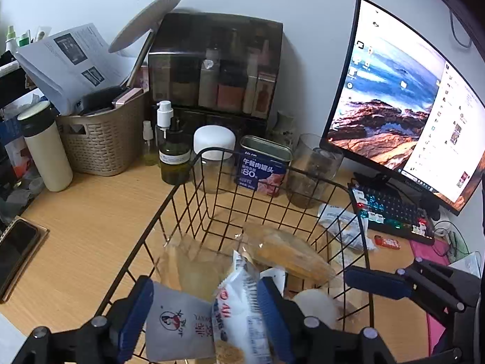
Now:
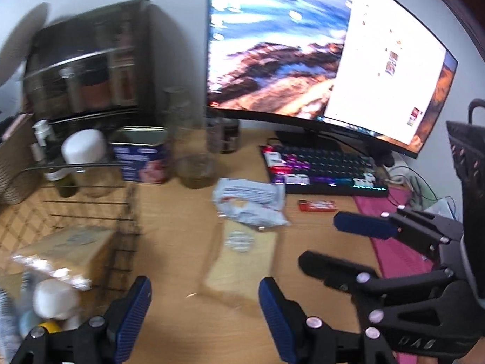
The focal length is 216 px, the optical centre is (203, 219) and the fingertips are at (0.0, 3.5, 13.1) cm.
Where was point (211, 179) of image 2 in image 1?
[315, 203]
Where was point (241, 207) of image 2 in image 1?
[347, 230]
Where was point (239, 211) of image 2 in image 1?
[346, 232]
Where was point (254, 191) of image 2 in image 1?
[350, 220]
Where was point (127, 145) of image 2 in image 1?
[258, 153]
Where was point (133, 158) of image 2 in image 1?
[258, 166]
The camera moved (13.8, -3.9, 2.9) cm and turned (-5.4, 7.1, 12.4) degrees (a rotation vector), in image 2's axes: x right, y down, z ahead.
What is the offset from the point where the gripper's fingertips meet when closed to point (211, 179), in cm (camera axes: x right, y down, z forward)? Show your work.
In image 1: (315, 203)
Lens distortion: too large to triangulate
Depth by eye ≈ 36.5 cm
Right of the camera = (x − centre x) × depth / focal length = (211 − 203) × 36.5 / 216 = 1.4 cm
Down from the camera = (y − centre y) × depth / focal length = (179 − 219) × 36.5 / 216 = -6.8 cm
Offset = (right, down, depth) − fingertips = (1.4, -6.8, 36.5) − (0.0, 3.5, 13.1) = (1.4, -10.3, 23.4) cm
Between the fingers? no
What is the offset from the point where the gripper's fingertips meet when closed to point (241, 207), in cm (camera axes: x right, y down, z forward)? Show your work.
In image 1: (347, 230)
Lens distortion: too large to triangulate
Depth by eye ≈ 28.2 cm
Right of the camera = (x − centre x) × depth / focal length = (241 − 203) × 28.2 / 216 = 5.0 cm
Down from the camera = (y − centre y) × depth / focal length = (207 − 219) × 28.2 / 216 = -1.6 cm
Offset = (right, down, depth) − fingertips = (5.0, -1.6, 28.2) − (0.0, 3.5, 13.1) = (5.0, -5.1, 15.1) cm
Between the fingers? no
